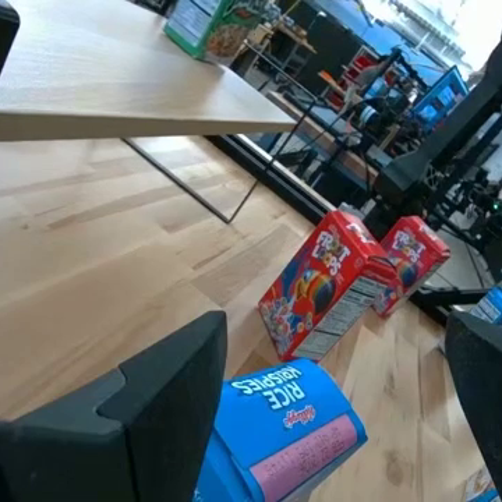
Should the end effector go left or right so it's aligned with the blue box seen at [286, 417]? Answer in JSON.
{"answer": "left"}

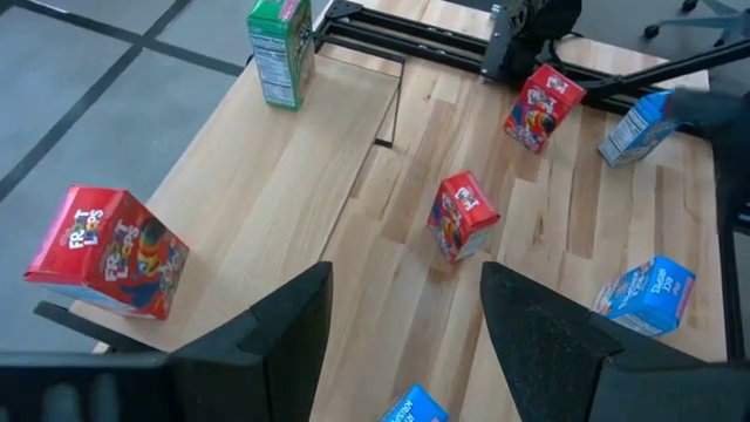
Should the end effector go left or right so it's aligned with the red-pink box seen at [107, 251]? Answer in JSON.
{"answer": "left"}

